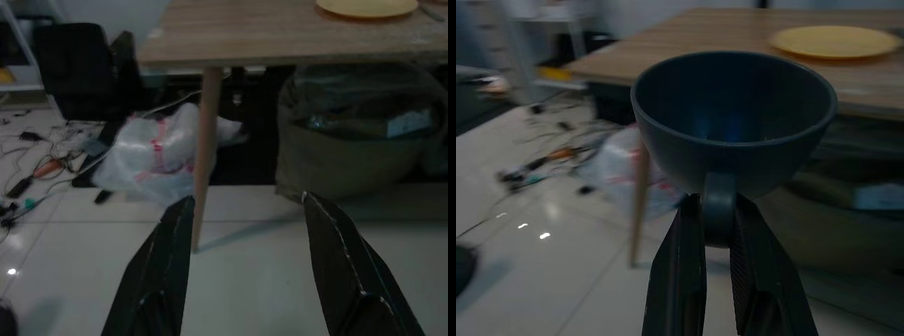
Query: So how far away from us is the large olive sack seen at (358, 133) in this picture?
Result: Roughly 32.9 in from the viewpoint.
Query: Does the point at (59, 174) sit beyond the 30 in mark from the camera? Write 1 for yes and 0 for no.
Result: 1
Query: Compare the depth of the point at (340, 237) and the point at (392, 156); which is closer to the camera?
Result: Closer: the point at (340, 237)
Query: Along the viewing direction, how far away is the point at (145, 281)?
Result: I'd estimate 2.7 in.
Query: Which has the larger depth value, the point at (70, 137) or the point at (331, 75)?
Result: That would be the point at (70, 137).
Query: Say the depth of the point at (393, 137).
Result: The camera is 32.6 in from the point at (393, 137).
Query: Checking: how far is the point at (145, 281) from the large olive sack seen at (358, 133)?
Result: About 34.5 in.
